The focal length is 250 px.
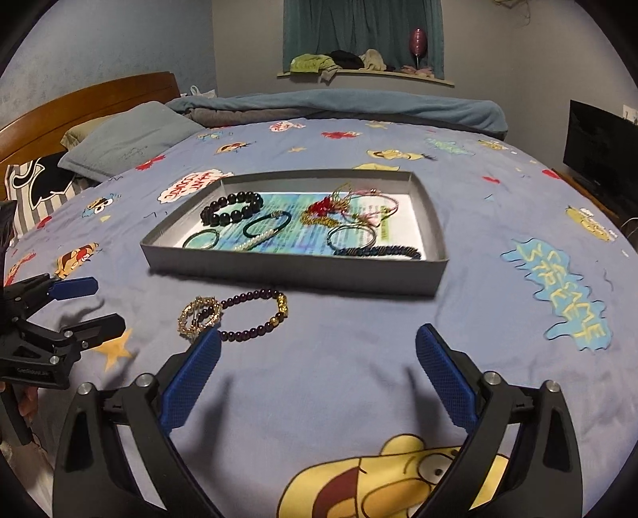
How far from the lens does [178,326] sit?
17.0cm

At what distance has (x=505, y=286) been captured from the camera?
170mm

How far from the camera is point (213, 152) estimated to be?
0.658 metres

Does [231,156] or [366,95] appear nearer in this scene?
[231,156]

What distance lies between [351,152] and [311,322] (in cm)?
46.8

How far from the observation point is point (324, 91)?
98.7 cm

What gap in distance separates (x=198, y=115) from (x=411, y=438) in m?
1.490

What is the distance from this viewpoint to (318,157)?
50.0 cm

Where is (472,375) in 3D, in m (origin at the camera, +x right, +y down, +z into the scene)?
(0.054, 0.039, 0.065)

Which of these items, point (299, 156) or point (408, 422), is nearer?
point (408, 422)

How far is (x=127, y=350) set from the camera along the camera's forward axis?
0.492 feet

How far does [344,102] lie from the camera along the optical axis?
0.976 meters

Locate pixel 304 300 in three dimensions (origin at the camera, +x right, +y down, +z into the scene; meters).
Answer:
(-0.008, 0.029, 0.182)

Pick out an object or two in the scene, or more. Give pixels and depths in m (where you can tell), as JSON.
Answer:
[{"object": "tray", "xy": [295, 271], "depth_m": 0.185}, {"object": "purple bead bracelet", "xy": [255, 314]}]

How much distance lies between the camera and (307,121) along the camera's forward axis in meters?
0.966

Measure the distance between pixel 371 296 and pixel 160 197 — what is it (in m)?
0.451

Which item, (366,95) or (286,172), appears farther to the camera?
(366,95)

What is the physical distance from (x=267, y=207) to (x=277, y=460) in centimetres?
28.9
